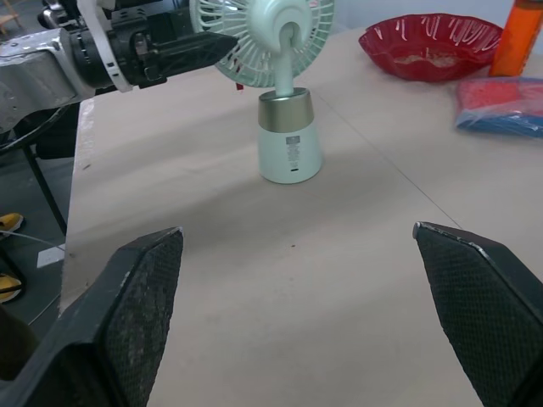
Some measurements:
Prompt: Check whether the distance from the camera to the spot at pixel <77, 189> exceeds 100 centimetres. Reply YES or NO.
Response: NO.

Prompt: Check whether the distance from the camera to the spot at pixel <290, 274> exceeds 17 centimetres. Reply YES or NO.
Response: YES.

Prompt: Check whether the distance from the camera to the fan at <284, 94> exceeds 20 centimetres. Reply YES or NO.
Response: YES.

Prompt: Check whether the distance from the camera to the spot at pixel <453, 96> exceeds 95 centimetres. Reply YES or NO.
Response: NO.

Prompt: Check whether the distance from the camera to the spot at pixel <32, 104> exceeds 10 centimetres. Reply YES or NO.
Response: YES.

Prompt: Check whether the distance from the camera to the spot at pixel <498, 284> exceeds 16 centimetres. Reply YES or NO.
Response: NO.

